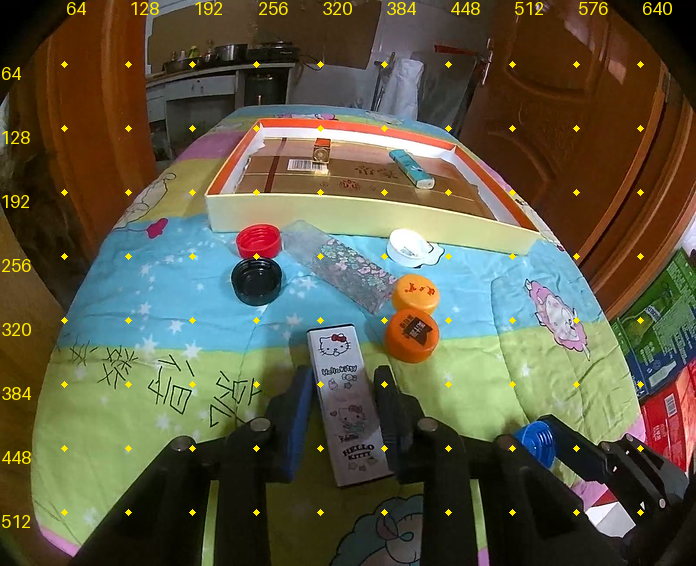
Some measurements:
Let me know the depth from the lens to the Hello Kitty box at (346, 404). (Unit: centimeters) 11.2cm
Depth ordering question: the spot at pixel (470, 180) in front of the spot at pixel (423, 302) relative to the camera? no
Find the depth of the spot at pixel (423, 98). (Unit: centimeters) 133.0cm
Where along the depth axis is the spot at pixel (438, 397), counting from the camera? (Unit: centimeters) 13.1cm
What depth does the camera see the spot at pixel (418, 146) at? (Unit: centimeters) 34.1cm
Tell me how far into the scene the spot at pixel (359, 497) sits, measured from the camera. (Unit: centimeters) 9.6cm
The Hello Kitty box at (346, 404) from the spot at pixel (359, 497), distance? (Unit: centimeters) 4.5cm
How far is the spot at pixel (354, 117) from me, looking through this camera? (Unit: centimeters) 45.9cm
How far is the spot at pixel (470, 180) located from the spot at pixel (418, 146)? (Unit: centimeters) 9.6cm
